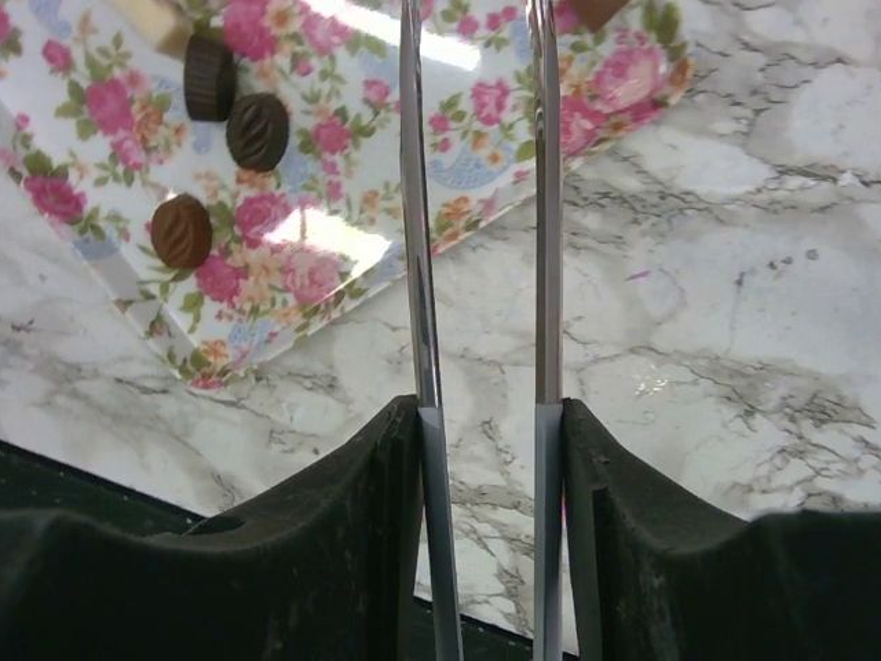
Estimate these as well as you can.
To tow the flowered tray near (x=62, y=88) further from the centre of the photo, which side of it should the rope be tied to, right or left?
Left.
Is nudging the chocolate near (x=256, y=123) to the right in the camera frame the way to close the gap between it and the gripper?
Yes.
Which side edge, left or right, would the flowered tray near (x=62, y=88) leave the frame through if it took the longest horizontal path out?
Right.
